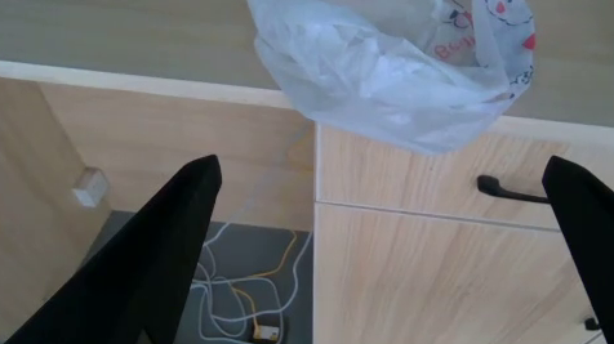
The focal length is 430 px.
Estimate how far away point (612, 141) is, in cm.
35.4
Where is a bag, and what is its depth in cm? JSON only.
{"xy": [396, 40], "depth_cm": 28.0}
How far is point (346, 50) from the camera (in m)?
0.29
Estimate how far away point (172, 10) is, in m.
0.44
